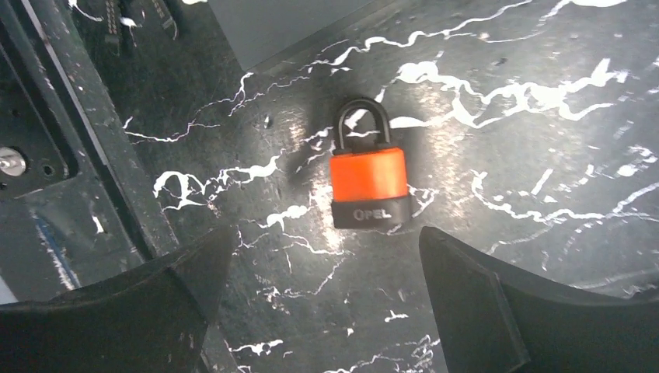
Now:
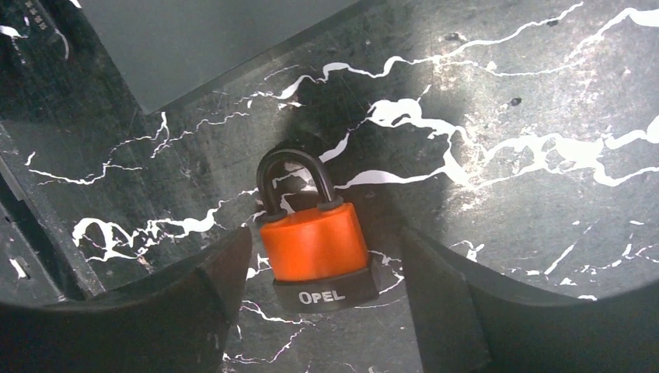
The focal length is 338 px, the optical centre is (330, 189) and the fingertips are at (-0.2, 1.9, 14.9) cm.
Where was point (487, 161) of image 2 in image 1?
[485, 105]
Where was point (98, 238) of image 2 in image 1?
[175, 188]
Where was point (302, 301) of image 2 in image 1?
[356, 218]
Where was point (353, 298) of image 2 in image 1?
[396, 217]
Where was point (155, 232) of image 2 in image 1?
[224, 180]
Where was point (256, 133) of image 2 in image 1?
[314, 92]
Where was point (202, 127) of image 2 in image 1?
[272, 89]
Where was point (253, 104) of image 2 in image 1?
[313, 70]
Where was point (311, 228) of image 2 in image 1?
[370, 160]
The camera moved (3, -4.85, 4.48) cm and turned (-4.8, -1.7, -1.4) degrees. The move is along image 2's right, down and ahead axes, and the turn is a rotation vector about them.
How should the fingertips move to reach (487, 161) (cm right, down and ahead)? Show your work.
Match in image 1: (485, 105)
Lens distortion: small
Without the rotation = (485, 105) rotated by (4.8, 1.7, 1.4) degrees = (504, 77)
Parallax in y = 77 − 161 = -84 px
Pixels from centre = 77 − 189 = -112 px
Depth = (focal length × move down − pixels from centre × move ahead) ÷ parallax = (338 × (-4.85) − (-112) × 4.48) ÷ (-84) = (-1639.3 − (-501.76)) ÷ (-84) = -1137.54 ÷ (-84) = 13.5 cm
Right of the camera = (x − centre x) × depth ÷ focal length = (487 − 330) × 13.5 ÷ 338 = 6.3 cm
Down from the camera = (y − centre y) × depth ÷ focal length = (161 − 189) × 13.5 ÷ 338 = -1.1 cm
Offset = (right, down, depth) − fingertips = (6.3, -1.1, 13.5) − (-0.2, 1.9, 14.9) = (6.5, -3.0, -1.4) cm
Between the fingers? no
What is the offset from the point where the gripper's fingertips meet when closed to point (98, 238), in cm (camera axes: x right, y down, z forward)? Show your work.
Match in image 1: (175, 188)
Lens distortion: small
Without the rotation = (175, 188) rotated by (4.8, 1.7, 1.4) degrees = (187, 156)
Parallax in x = 187 − 98 = 89 px
Pixels from centre = 187 − 330 = -143 px
Depth = (focal length × move right − pixels from centre × move ahead) ÷ parallax = (338 × 3 − (-143) × 4.48) ÷ 89 = (1014 − (-640.64)) ÷ 89 = 1654.64 ÷ 89 = 18.6 cm
Right of the camera ≈ -13.0 cm
Down from the camera ≈ 2.7 cm
Offset = (right, down, depth) − fingertips = (-13.0, 2.7, 18.6) − (-0.2, 1.9, 14.9) = (-12.8, 0.8, 3.7) cm
Between the fingers? no
